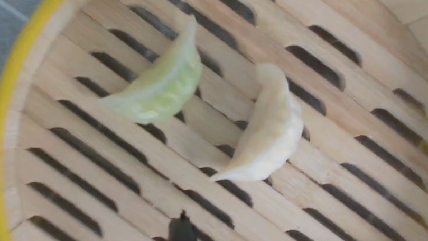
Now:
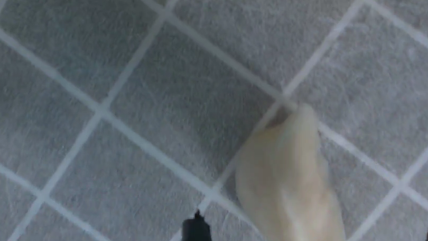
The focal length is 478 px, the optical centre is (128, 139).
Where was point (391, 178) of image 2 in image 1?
out of view
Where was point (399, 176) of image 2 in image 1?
out of view
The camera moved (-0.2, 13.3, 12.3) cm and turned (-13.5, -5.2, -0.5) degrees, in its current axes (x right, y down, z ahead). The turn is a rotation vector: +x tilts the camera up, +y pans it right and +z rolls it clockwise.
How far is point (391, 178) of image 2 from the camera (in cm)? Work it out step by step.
Match in image 1: out of view, so can't triangulate
Depth ≈ 16.3 cm
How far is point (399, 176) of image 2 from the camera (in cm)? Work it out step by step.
Match in image 1: out of view, so can't triangulate
Depth ≈ 16.2 cm
